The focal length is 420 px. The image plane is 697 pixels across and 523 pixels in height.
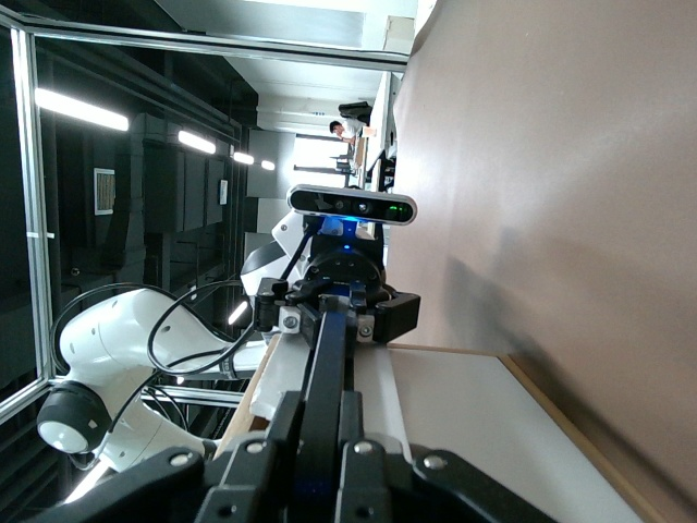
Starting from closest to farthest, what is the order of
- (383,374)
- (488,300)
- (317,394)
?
1. (317,394)
2. (383,374)
3. (488,300)

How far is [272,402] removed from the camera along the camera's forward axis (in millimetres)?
227

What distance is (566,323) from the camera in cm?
28.4

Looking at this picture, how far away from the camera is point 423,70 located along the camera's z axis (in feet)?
3.263

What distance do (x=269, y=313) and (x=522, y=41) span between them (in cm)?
35.1

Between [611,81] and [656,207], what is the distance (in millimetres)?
97

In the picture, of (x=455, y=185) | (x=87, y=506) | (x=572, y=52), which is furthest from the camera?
(x=455, y=185)

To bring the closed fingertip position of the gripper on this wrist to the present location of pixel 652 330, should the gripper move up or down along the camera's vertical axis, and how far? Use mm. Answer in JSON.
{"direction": "up", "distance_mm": 26}

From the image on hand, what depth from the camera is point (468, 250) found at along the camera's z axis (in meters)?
0.522

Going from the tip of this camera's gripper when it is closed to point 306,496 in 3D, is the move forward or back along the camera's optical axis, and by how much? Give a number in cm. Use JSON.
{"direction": "back", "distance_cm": 4.3}

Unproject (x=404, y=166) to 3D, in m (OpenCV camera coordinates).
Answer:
(0.150, -0.273, 1.188)

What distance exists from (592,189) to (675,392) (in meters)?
0.132

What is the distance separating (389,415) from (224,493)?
13.7cm

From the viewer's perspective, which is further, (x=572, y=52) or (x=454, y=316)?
(x=454, y=316)

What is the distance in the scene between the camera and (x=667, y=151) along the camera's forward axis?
0.677 ft

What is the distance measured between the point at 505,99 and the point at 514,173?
9.5 centimetres

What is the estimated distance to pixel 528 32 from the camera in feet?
1.284

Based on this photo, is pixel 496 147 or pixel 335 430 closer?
pixel 335 430

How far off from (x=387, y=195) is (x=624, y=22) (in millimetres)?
191

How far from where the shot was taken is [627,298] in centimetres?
22.6

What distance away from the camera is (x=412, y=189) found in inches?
39.68

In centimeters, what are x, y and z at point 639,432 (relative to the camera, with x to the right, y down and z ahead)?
(14.4, 8.4, 20.8)

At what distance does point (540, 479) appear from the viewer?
19.4 cm

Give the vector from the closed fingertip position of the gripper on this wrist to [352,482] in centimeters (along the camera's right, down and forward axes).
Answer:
(1.1, -0.7, -6.3)

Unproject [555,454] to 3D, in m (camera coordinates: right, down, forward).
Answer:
(0.106, 0.099, 0.216)

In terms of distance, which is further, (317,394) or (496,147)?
(496,147)

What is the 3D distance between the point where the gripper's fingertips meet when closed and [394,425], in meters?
0.060
